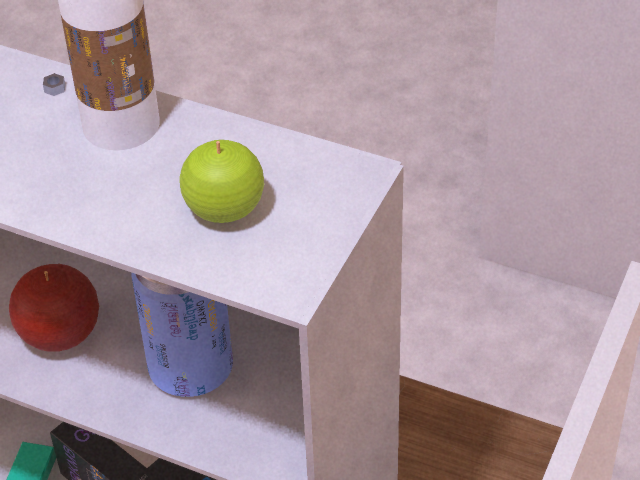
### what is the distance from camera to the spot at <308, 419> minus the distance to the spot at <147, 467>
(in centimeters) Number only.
-31

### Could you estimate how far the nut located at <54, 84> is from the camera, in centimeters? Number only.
119

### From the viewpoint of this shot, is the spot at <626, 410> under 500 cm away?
Yes

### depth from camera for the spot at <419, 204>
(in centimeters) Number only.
298

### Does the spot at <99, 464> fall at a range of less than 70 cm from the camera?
No

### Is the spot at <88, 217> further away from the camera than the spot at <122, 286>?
No

